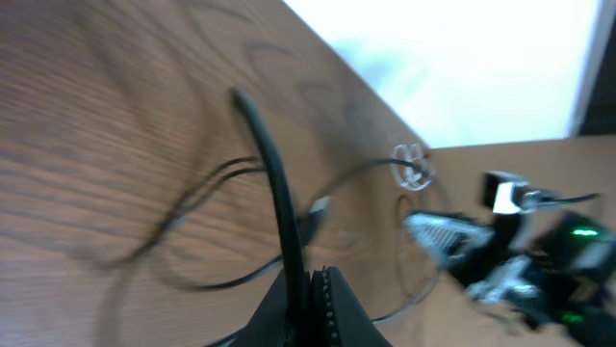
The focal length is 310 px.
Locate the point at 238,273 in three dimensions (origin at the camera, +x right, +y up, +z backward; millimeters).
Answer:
(-83, -114, -358)

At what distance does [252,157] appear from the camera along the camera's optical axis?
1.248 feet

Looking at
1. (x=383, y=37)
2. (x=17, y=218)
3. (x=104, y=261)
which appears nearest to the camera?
(x=17, y=218)

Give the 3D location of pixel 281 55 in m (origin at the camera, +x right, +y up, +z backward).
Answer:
(-0.039, 0.163, -0.429)

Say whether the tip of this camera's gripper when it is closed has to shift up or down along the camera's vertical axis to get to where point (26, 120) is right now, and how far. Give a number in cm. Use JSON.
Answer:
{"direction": "up", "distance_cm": 7.0}

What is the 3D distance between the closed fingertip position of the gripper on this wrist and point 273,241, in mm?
320

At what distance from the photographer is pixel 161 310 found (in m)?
0.283

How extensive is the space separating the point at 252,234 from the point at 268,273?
59mm

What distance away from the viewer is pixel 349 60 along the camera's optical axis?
0.577 meters

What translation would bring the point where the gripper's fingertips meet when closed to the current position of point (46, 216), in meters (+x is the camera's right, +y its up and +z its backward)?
(-0.185, 0.004, -0.123)

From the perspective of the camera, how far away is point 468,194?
922mm

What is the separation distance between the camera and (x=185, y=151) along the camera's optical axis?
0.307m

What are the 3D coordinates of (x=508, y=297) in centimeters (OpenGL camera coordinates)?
(21.4, -13.3, -33.4)

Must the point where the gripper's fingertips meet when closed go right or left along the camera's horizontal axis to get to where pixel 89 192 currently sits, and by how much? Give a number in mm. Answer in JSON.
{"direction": "left", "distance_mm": 170}

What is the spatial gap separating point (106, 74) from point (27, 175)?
95 mm

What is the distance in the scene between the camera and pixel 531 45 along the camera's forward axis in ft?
1.653

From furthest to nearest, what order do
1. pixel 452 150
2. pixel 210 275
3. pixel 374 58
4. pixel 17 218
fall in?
pixel 452 150 > pixel 374 58 > pixel 210 275 > pixel 17 218

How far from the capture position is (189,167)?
31.0cm

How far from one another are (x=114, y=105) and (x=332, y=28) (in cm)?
35.4

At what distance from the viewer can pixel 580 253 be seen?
32.5 cm

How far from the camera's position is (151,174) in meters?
0.279

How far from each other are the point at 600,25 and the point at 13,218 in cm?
71.4

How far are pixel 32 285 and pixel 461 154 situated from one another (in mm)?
999

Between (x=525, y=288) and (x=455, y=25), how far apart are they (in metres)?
0.371

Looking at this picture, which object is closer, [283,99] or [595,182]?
[283,99]

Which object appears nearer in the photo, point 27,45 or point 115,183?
point 27,45

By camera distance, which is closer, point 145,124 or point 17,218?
point 17,218
